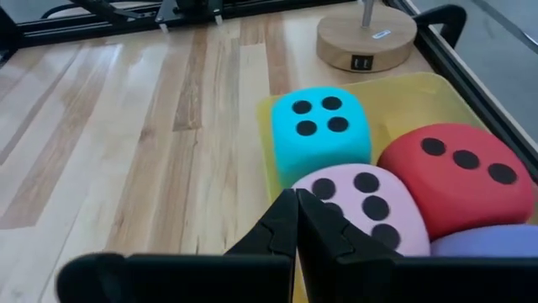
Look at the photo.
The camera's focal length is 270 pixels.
How far left/right must the TCP travel to sit in line with the cyan die @ x=318, y=117?
Answer: right: 0.029m
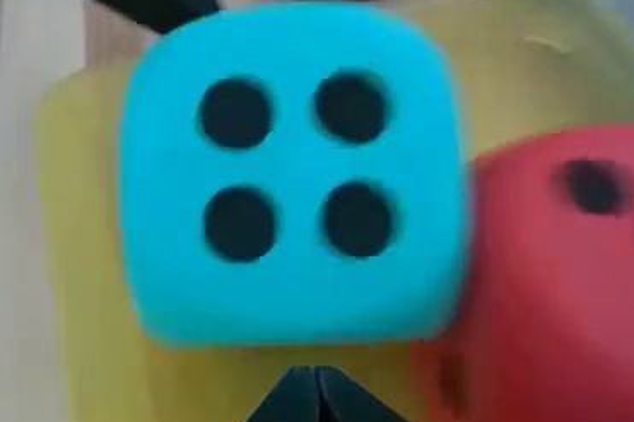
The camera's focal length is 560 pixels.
How far left/right must the TCP travel to sit in line with the yellow tray @ x=554, y=69?
Answer: right: 0.128m
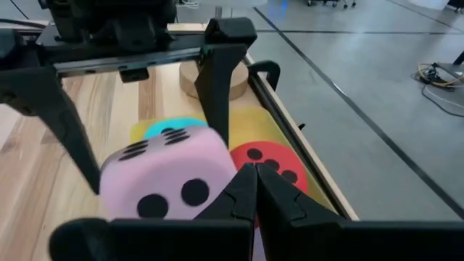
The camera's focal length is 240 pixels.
How far left/right must the TCP travel to sit in line with the pink die @ x=167, y=175?
Answer: left: 0.048m
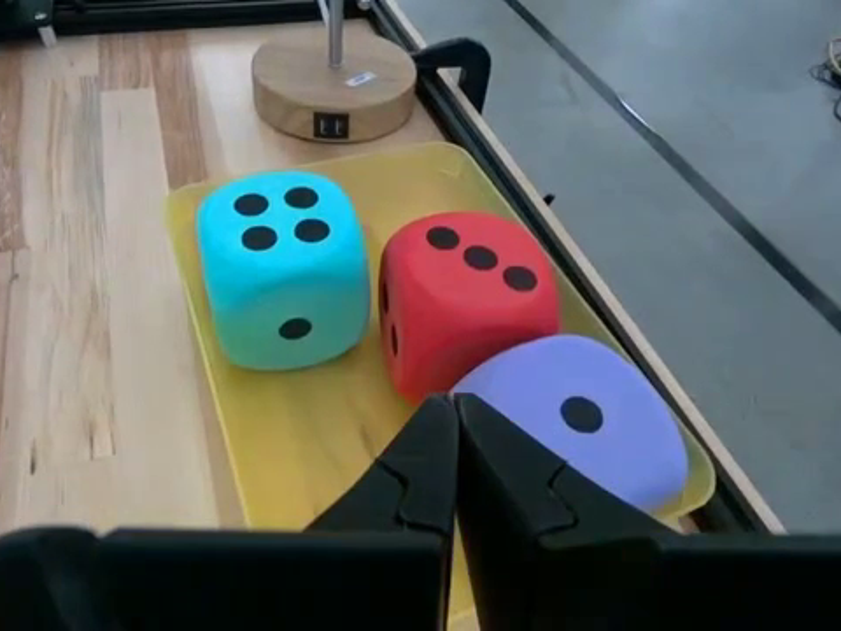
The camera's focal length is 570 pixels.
How far left/right must the TCP travel to sit in line with the cyan die @ x=282, y=248?
Answer: left: 0.067m
